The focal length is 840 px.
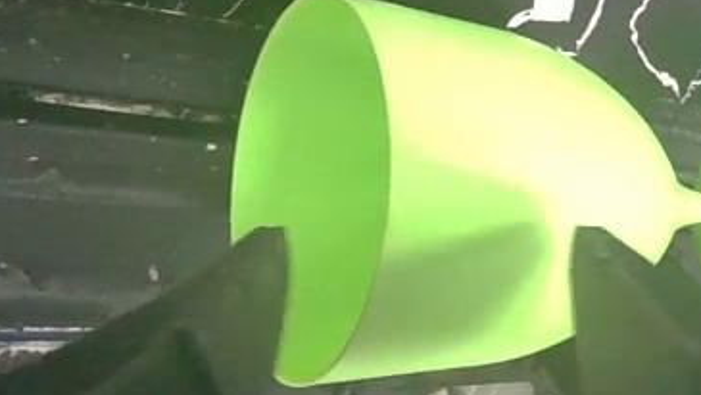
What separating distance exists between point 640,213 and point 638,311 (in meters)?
0.083

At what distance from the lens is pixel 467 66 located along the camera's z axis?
159mm

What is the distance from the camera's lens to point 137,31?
18.8 centimetres

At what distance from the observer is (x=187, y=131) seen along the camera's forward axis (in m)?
0.208

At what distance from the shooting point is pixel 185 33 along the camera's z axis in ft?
0.628

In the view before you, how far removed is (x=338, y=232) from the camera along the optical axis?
0.664ft

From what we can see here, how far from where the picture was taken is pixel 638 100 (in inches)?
9.77

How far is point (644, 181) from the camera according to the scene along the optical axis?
177 mm

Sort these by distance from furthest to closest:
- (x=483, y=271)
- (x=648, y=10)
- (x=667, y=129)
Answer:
(x=667, y=129) > (x=648, y=10) > (x=483, y=271)

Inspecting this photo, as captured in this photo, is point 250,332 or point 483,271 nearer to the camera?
point 250,332

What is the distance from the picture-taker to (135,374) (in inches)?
3.25

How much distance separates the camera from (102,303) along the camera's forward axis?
0.228 m

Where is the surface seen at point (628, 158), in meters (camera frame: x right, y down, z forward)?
(0.060, -0.008, 0.175)

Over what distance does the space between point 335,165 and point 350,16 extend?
0.041 metres

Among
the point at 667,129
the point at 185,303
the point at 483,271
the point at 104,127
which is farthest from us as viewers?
the point at 667,129

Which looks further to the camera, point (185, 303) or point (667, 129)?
point (667, 129)

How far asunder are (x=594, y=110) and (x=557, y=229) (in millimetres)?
30

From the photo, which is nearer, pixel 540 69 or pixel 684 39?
pixel 540 69

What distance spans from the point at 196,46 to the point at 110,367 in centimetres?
12.3

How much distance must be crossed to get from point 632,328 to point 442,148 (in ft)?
0.186

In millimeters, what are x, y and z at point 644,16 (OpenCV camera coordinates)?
(85, -52, 230)

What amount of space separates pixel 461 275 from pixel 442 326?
0.011 m

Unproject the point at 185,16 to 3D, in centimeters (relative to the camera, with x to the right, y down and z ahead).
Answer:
(-3.6, -4.1, 18.9)
